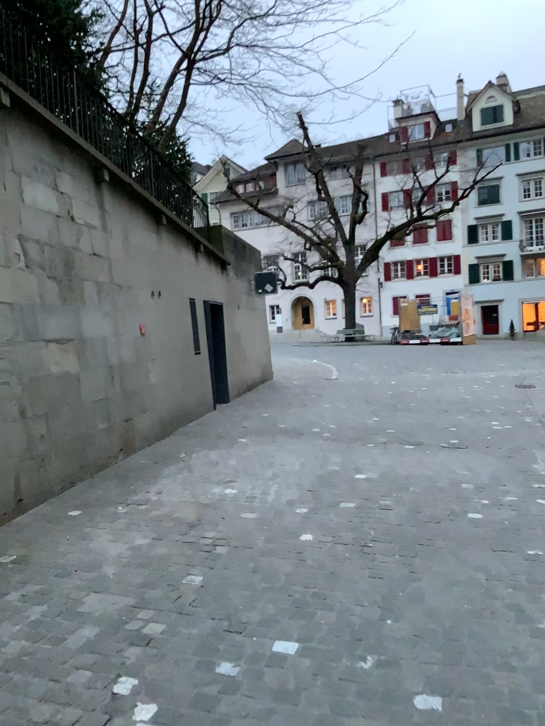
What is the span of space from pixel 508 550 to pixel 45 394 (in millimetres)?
3634

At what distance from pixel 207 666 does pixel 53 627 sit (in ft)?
2.67

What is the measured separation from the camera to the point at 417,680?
89.2 inches

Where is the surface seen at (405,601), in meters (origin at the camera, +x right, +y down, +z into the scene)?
(0.65, 1.18, 2.92)

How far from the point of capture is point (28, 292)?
4906 mm

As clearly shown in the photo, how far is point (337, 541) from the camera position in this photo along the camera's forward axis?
12.3 ft

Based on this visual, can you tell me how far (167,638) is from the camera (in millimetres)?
2605

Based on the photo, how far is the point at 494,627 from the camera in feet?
8.70

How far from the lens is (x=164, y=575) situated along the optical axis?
327 centimetres

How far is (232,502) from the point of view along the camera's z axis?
4.62 meters

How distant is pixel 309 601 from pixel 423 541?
108 centimetres

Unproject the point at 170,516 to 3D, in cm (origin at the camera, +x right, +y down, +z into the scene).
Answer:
(-71, 114, 428)

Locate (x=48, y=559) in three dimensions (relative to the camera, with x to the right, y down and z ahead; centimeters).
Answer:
(-131, 120, 357)

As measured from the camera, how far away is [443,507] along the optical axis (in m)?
4.37

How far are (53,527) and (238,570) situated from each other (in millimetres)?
1521

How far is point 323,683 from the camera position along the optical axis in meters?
2.26
